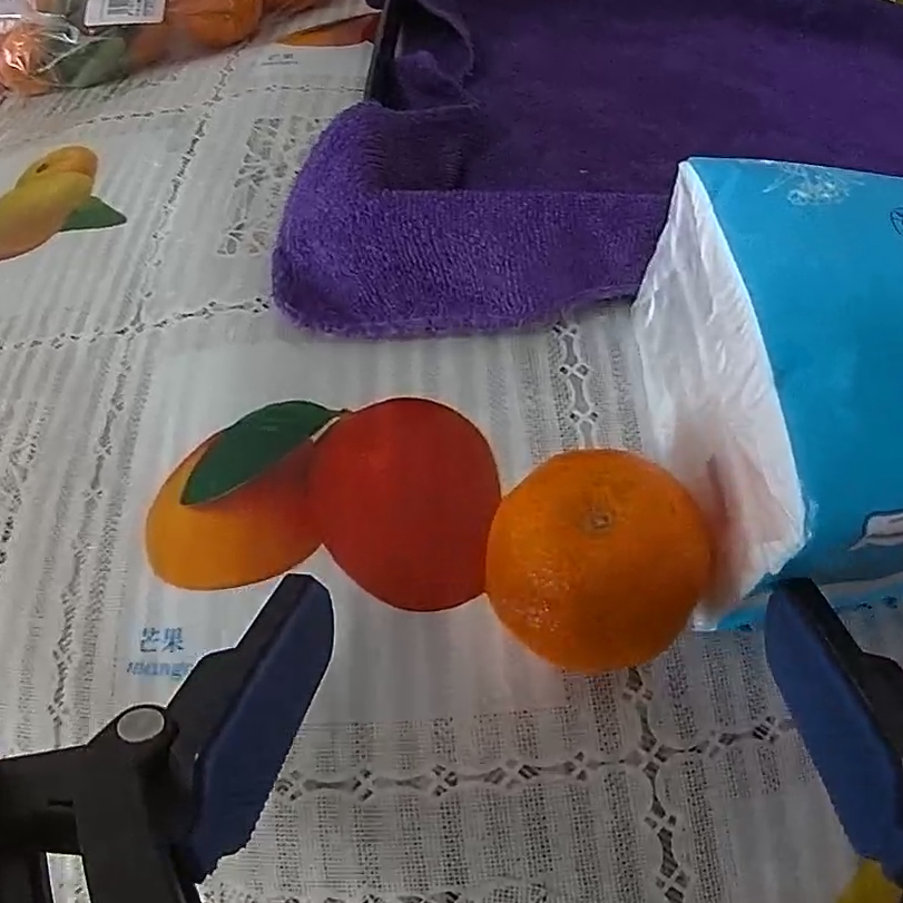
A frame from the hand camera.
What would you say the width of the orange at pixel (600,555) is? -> roughly 3.9 cm
